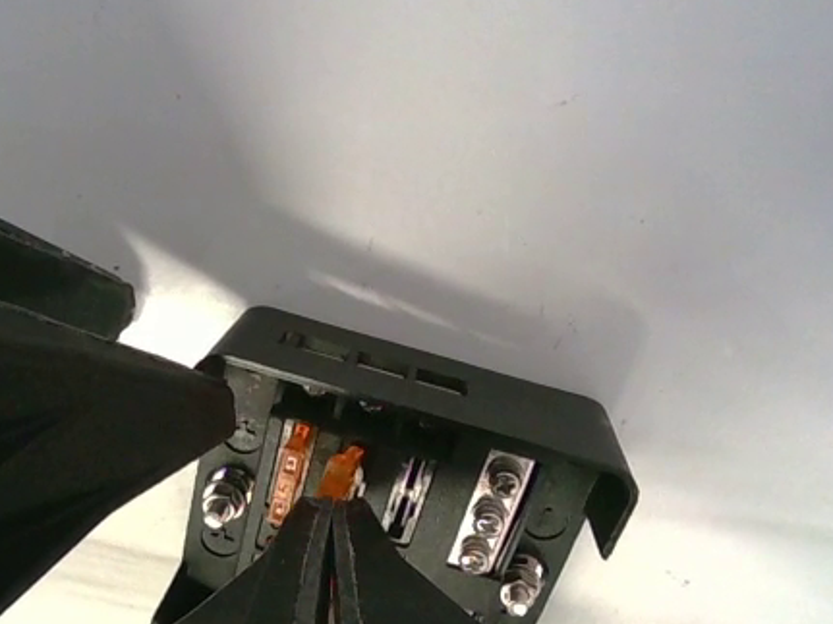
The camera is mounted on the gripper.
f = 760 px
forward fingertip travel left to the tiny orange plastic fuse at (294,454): 0.01 m.
